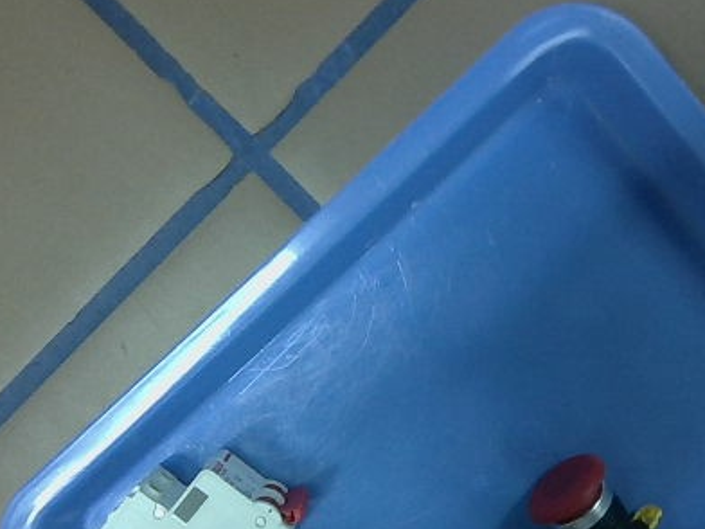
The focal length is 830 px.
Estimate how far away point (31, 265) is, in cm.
33.6
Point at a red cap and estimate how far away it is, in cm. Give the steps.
Location: (571, 488)
Edges: (529, 510), (605, 472)
Apparent span = √((605 − 529)² + (510 − 472)²) = 85 px
Actual span ≈ 3.6 cm
Distance = focal length × actual span / apparent span = 830 × 3.6 / 85 = 35.2 cm
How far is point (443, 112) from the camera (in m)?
0.31
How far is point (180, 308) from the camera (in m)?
0.34
